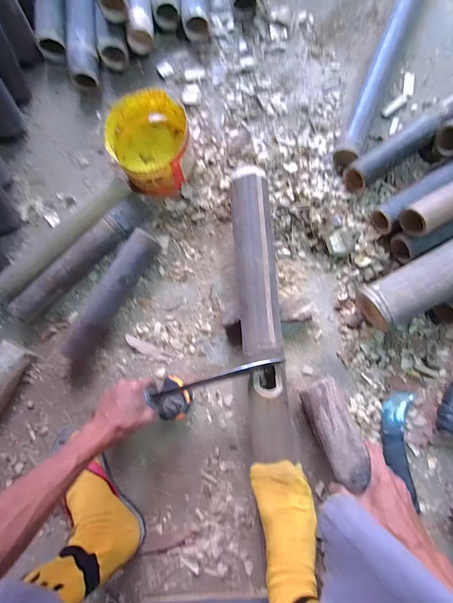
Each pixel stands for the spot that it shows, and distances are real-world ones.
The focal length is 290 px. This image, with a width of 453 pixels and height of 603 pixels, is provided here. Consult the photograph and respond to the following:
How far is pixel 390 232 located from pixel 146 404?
520 mm

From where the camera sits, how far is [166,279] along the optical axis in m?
0.57

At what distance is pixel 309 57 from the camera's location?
60.8 cm

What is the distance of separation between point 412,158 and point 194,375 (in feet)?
1.96

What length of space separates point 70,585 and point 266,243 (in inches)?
21.19

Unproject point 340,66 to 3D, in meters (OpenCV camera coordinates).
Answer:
(0.237, -0.485, 0.602)

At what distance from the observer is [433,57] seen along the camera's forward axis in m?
0.60

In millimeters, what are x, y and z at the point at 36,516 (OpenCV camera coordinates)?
(-197, 223, 302)

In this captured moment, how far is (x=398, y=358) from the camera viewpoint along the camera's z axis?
20.54 inches

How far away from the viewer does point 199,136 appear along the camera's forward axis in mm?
597

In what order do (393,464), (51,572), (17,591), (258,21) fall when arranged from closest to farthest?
1. (17,591)
2. (51,572)
3. (393,464)
4. (258,21)

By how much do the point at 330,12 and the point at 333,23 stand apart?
2.4 cm

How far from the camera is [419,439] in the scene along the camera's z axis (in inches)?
19.68

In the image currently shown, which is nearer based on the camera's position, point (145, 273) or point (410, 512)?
point (410, 512)

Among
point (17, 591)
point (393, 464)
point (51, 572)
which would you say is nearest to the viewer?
point (17, 591)

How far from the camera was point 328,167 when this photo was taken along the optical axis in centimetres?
57.3

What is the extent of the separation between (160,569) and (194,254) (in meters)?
0.56

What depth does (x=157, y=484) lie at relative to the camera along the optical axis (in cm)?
52.3

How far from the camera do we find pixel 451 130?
0.50 m

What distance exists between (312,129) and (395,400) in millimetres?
540

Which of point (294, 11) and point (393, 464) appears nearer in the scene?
point (393, 464)

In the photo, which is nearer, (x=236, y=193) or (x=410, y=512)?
(x=410, y=512)

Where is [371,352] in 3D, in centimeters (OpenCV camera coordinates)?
(26.5, 9.2, 53.1)
